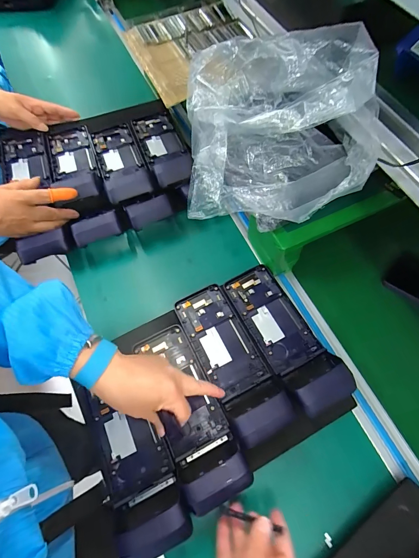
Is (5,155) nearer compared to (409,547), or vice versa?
(409,547)

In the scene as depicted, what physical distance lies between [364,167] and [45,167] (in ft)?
1.82

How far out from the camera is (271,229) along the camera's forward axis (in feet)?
1.38

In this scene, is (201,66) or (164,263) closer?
(201,66)

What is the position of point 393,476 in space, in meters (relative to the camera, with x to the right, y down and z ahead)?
(0.232, 0.249, 0.384)

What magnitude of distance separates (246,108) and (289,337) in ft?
1.02

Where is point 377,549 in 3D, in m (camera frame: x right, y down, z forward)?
(0.191, 0.307, 0.346)

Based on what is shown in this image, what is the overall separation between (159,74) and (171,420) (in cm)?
58.9

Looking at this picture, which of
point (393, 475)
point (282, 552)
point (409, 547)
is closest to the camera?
point (282, 552)

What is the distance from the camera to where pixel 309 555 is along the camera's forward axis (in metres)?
0.36

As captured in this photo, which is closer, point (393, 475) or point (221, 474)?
point (221, 474)

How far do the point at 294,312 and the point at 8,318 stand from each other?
14.51 inches

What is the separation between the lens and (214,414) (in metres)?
0.41

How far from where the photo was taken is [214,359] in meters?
0.44

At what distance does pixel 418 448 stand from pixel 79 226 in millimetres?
645

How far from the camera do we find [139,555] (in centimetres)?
32.3

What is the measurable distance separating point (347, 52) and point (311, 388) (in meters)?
0.36

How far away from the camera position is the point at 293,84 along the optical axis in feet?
1.01

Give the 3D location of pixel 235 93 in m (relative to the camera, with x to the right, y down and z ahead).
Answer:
(0.030, -0.215, 0.351)

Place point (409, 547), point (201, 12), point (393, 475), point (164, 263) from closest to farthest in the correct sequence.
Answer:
point (409, 547), point (393, 475), point (164, 263), point (201, 12)

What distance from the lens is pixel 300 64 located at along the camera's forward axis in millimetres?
295

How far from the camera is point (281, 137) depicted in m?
0.38

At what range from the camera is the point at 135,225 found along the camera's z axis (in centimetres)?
50.2
